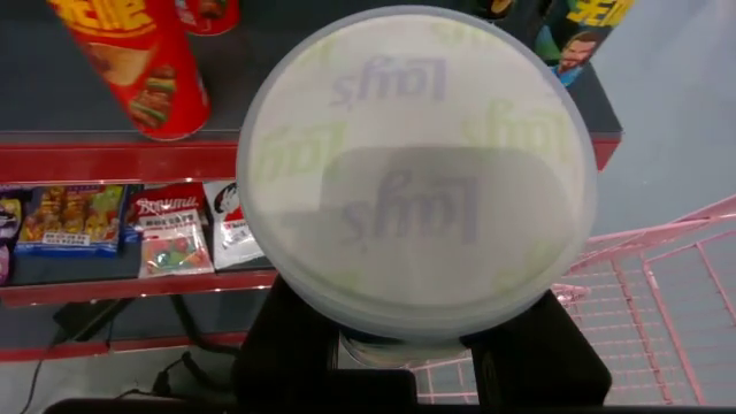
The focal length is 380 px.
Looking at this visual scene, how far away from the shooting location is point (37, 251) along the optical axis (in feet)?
2.158

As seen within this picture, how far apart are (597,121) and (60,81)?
53.8cm

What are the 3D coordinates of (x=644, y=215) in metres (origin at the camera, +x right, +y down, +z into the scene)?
(1.099, 0.016, 1.499)

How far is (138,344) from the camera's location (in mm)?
1006

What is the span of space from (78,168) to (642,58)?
2366mm

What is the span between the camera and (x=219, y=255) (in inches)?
27.43

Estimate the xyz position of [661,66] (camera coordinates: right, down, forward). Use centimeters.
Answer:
(145.8, -72.3, 186.8)

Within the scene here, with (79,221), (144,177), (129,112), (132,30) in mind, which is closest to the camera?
(132,30)

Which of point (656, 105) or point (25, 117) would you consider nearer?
point (25, 117)

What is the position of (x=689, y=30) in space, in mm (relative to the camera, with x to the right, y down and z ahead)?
(1730, -979, 2034)

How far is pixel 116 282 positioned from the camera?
671mm

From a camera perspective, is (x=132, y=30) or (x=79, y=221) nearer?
(x=132, y=30)

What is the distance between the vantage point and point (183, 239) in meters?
0.689

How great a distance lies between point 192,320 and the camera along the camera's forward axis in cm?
102.8

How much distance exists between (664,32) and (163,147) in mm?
2585

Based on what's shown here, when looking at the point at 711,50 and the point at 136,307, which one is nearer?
the point at 136,307

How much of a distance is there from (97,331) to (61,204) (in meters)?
0.481

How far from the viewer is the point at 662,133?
1.681 meters

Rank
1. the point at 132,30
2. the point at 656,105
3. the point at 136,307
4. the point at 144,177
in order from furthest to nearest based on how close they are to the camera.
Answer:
the point at 656,105 > the point at 136,307 > the point at 144,177 > the point at 132,30

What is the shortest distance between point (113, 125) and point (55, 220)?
0.482 metres

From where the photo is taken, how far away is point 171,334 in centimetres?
101.6

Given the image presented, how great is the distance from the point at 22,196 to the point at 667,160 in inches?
84.56

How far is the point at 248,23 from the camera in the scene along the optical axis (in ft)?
1.341
